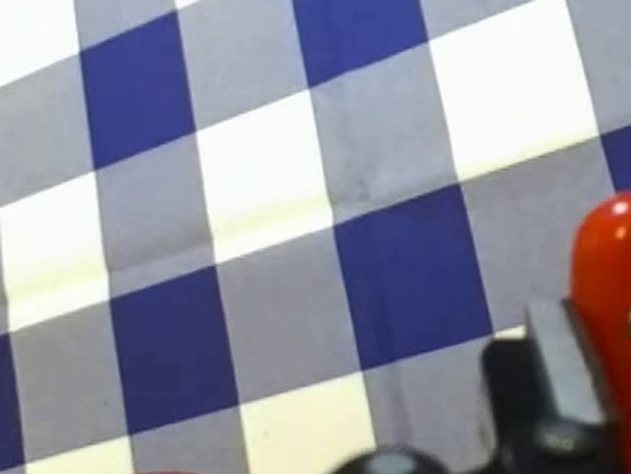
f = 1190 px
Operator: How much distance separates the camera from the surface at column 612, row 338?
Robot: Maybe 0.152 m.
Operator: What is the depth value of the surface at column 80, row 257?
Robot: Around 0.386 m.
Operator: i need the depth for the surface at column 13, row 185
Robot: The camera is 0.406 m from the surface at column 13, row 185.
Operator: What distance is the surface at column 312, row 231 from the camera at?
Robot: Depth: 0.348 m.
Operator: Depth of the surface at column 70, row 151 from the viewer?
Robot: Looks like 0.397 m.
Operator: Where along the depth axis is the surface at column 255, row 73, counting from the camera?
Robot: 0.368 m from the camera.
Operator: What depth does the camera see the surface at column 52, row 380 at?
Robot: Estimated at 0.382 m.
